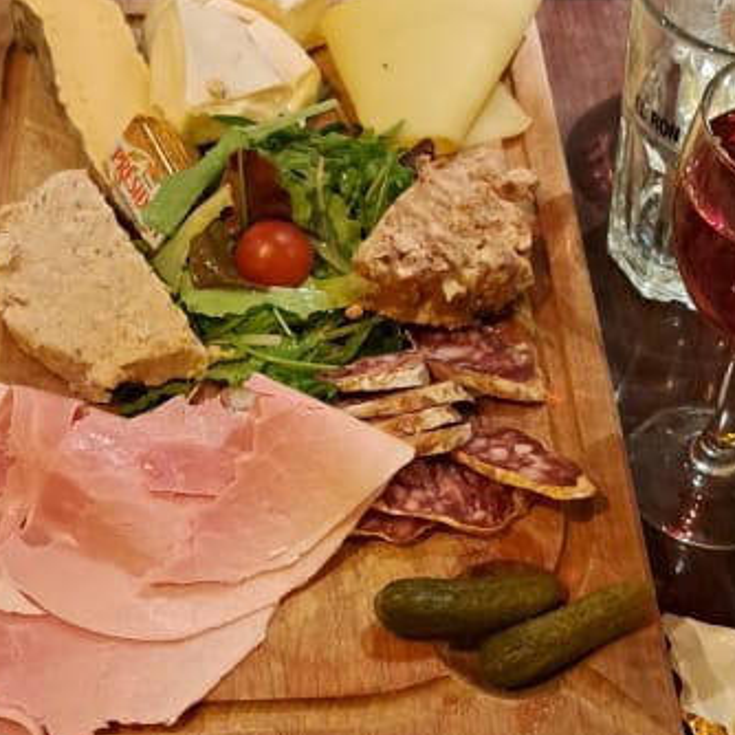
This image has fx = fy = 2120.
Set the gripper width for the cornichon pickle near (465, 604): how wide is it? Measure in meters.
0.022 metres
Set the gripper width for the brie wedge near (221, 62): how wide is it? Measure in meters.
0.063 metres
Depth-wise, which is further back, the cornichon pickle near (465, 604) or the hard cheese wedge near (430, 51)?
the hard cheese wedge
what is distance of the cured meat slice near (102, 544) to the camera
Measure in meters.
0.760 metres
